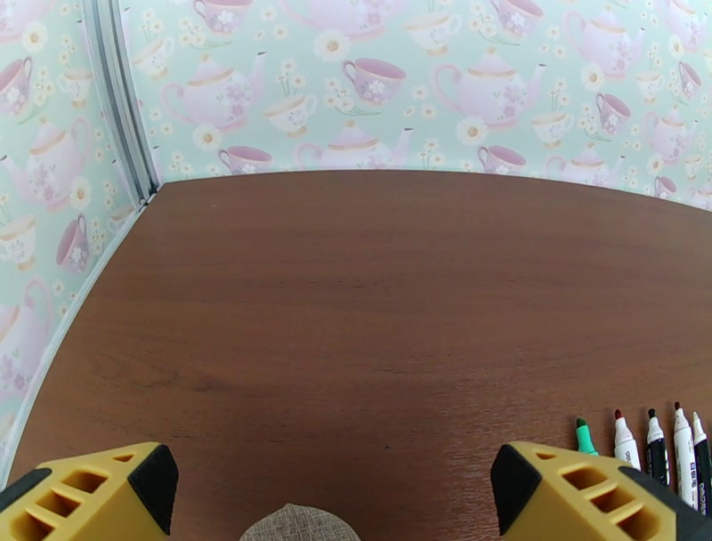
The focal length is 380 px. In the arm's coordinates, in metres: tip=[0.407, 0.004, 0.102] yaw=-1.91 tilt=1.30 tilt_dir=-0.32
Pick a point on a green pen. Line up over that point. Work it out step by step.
Green pen: pixel (582, 434)
Where the gripper would land: (352, 523)
Error right in the image ≈ 0.133 m
Error up in the image ≈ 0.027 m
Image right, in the arm's axes = (cos(yaw), sin(yaw)) = (cos(-1.91), sin(-1.91)) = (-0.333, -0.943)
Image up, in the arm's axes = (-sin(yaw), cos(yaw)) = (0.943, -0.333)
Move = error right × image right + error up × image up = 0.133 × (-0.333, -0.943) + 0.027 × (0.943, -0.333) = (-0.019, -0.134) m
New position = tip + move = (0.407, 0.004) + (-0.019, -0.134) = (0.388, -0.130) m
Distance to move = √((-0.019)² + (-0.134)²) = 0.135 m
Lined up before the move (within 0.02 m)? 0.135 ≥ 0.02, so no
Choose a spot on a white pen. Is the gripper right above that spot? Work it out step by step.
White pen: pixel (627, 448)
Where the gripper would land: (352, 523)
Error right in the image ≈ 0.161 m
Error up in the image ≈ 0.008 m
Image right, in the arm's axes = (cos(yaw), sin(yaw)) = (cos(-1.91), sin(-1.91)) = (-0.333, -0.943)
Image up, in the arm's axes = (-sin(yaw), cos(yaw)) = (0.943, -0.333)
Move = error right × image right + error up × image up = 0.161 × (-0.333, -0.943) + 0.008 × (0.943, -0.333) = (-0.046, -0.154) m
New position = tip + move = (0.407, 0.004) + (-0.046, -0.154) = (0.361, -0.150) m
Distance to move = √((-0.046)² + (-0.154)²) = 0.161 m
Lined up (within 0.02 m)? 0.161 ≥ 0.02, so no
